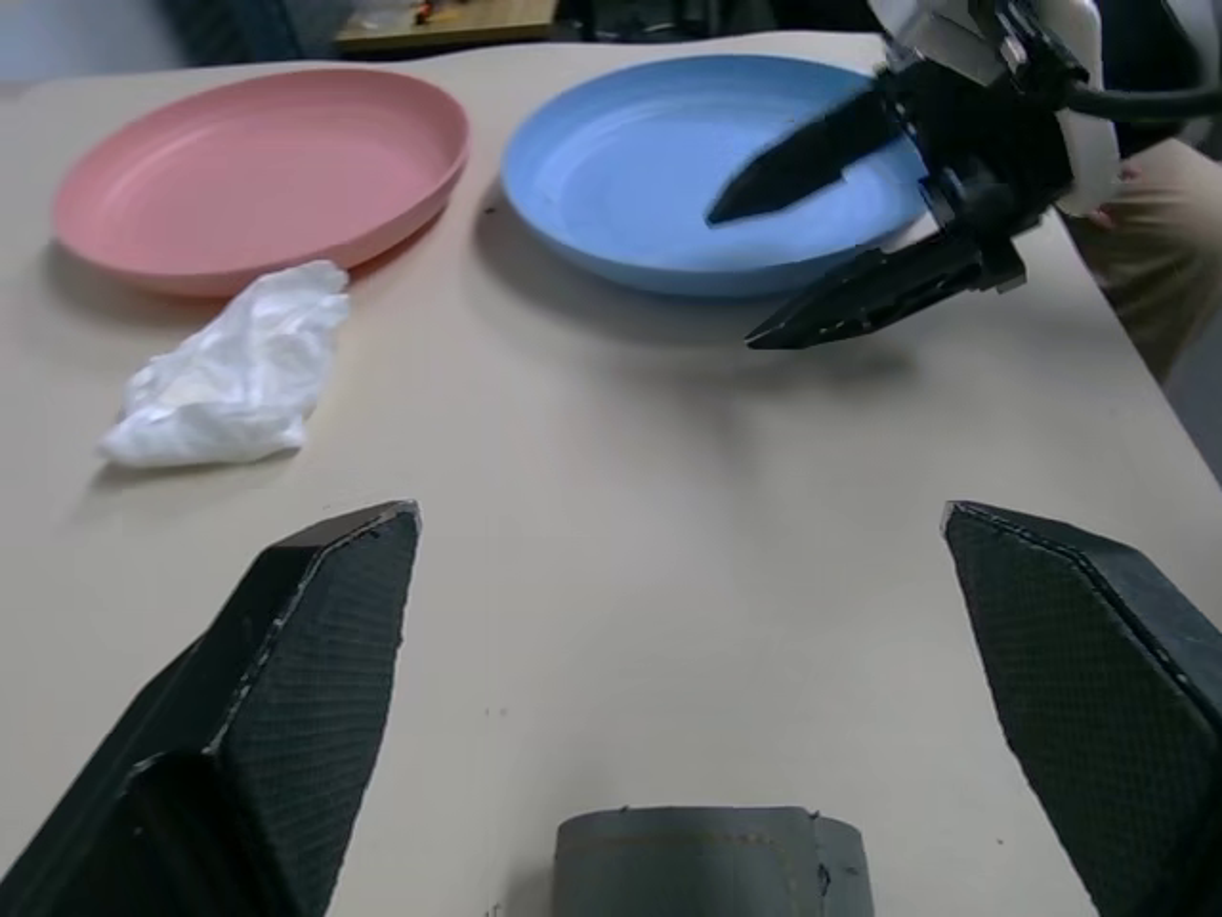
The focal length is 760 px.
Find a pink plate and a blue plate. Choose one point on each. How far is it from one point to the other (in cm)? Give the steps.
Pink plate: at (273, 211), depth ≈ 35.5 cm
Blue plate: at (617, 170), depth ≈ 36.0 cm
Offset in the image plane ≈ 16.4 cm
Depth offset = 36.0 - 35.5 = 0.5 cm
Straight-line distance = √(offset in the image plane² + depth offset²) = √(16.4² + 0.5²) = 16.4 cm
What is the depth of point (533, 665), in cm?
19.8
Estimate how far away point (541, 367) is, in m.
0.275
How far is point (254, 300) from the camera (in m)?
0.277
